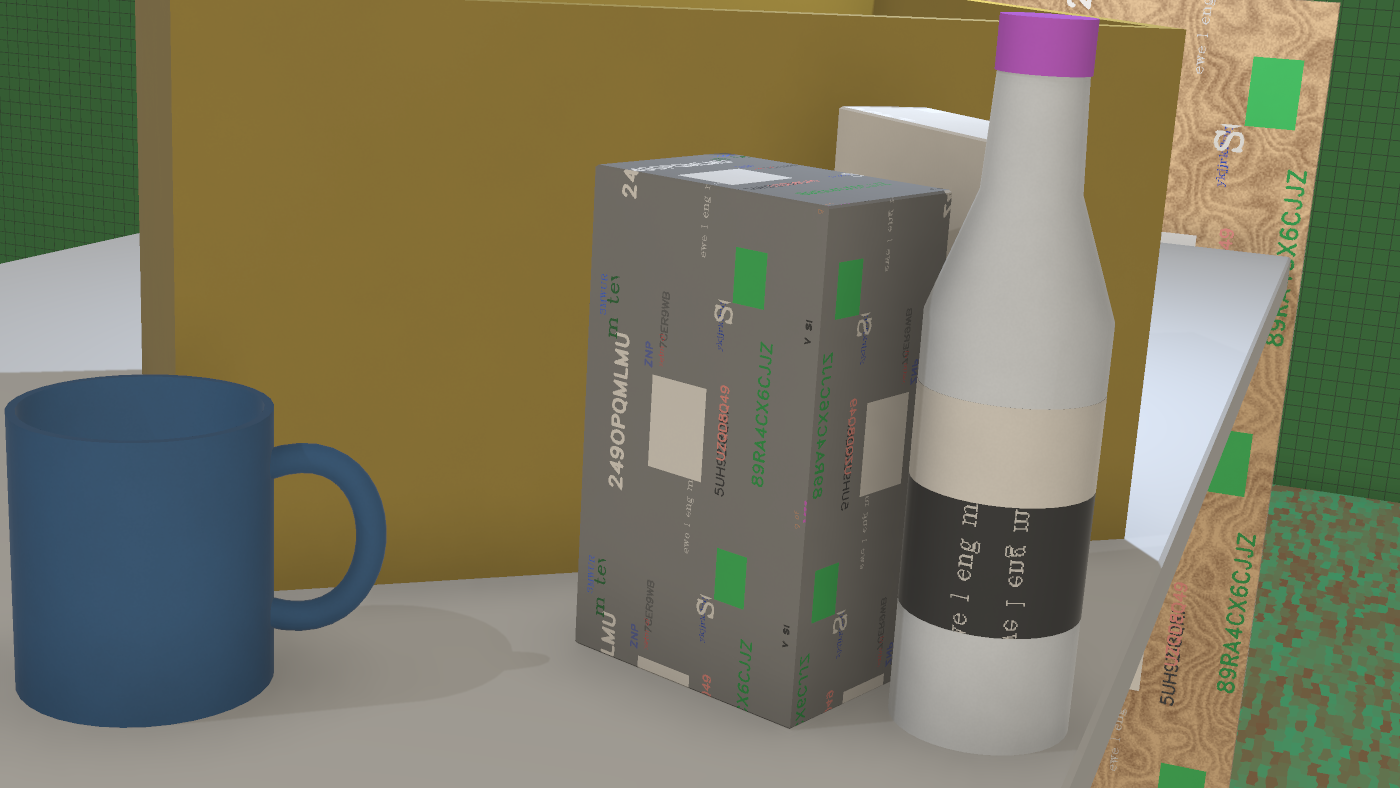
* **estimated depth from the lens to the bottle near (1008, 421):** 56.7 cm.
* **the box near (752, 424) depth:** 59.4 cm.
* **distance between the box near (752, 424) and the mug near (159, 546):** 18.7 cm.
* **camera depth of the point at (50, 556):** 56.8 cm.
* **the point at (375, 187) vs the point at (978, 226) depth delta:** 9.8 cm.
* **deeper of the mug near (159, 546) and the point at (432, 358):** The point at (432, 358).
